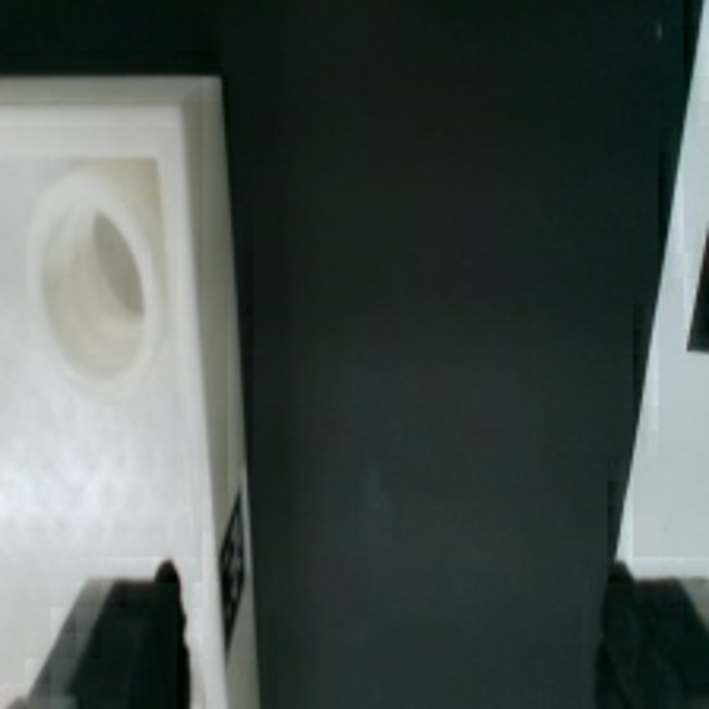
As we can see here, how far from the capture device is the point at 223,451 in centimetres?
14.2

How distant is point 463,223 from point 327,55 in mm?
46

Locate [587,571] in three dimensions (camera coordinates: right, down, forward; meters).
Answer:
(0.077, 0.042, 0.169)

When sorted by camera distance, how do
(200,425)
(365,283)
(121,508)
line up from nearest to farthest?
1. (200,425)
2. (365,283)
3. (121,508)

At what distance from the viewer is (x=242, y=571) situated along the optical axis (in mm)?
162

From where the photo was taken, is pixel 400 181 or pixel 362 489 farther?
pixel 362 489

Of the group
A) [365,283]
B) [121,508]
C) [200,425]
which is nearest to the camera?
[200,425]

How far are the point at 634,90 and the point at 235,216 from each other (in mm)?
112

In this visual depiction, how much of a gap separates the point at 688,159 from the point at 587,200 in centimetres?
2.7

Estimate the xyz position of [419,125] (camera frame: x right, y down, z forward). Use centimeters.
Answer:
(1.7, -3.5, 13.8)

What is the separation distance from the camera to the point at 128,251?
5.71 inches

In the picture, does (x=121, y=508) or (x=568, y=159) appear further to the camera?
(x=121, y=508)

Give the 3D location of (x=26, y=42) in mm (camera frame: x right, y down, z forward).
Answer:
(-91, -47, 137)

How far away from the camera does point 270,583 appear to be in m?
0.174

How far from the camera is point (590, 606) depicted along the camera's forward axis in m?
0.172

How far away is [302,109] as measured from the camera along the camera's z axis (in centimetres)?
13.8

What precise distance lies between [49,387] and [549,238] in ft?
0.517

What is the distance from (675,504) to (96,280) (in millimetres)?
183

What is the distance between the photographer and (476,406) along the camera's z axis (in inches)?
6.17

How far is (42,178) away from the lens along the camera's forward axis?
0.146 metres

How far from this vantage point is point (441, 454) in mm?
161
